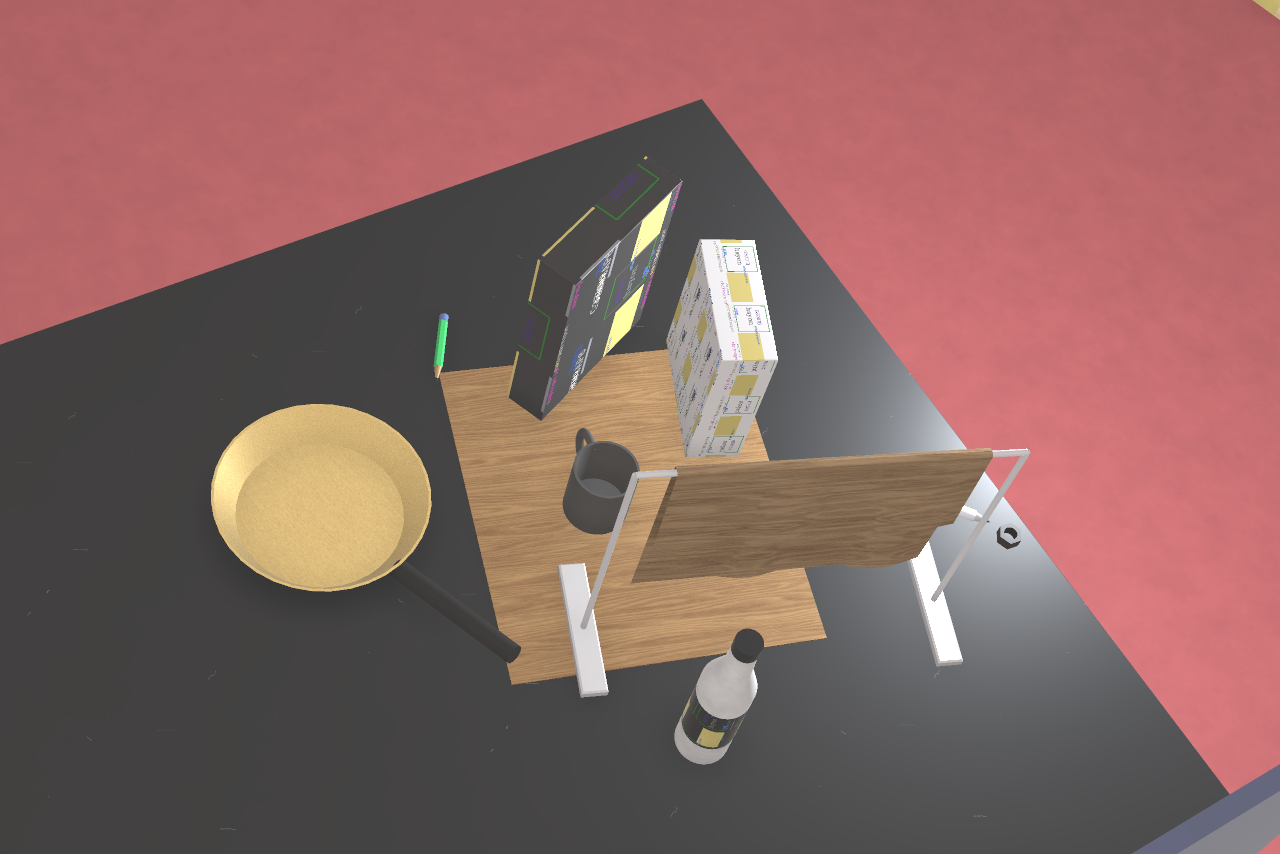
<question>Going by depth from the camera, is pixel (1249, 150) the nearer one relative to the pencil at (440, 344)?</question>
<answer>no</answer>
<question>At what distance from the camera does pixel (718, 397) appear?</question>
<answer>229 cm</answer>
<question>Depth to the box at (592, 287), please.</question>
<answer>223 cm</answer>
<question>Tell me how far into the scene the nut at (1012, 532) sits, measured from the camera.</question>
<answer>242 cm</answer>
